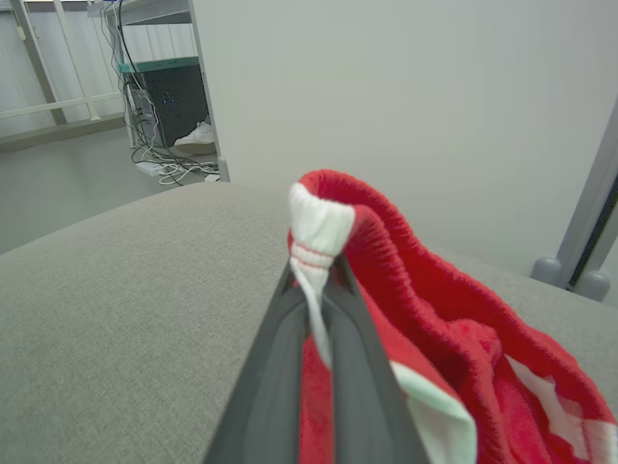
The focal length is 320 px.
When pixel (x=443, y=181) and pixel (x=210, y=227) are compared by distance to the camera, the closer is pixel (x=210, y=227).
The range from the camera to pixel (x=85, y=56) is 2.34 m.
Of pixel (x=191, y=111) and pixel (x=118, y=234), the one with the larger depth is pixel (x=191, y=111).
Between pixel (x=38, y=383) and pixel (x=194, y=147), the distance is 1.68 m.
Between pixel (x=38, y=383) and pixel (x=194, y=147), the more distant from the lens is pixel (x=194, y=147).
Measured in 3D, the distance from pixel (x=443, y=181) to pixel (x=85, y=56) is 2.89 m.
